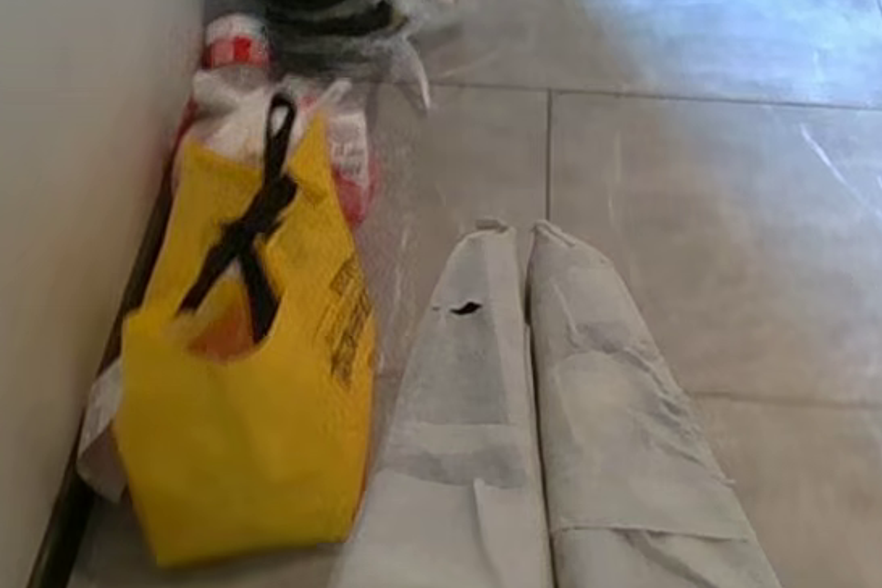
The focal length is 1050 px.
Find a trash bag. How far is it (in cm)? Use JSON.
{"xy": [251, 327], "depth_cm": 69.6}
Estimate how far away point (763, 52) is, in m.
1.283
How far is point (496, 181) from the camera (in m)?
1.131
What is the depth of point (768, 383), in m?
0.955
